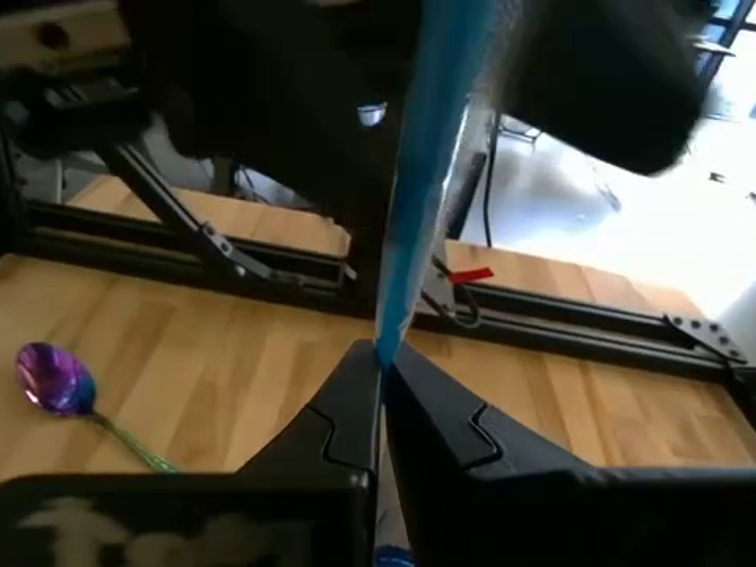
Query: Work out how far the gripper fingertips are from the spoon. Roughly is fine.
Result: Around 34 cm.
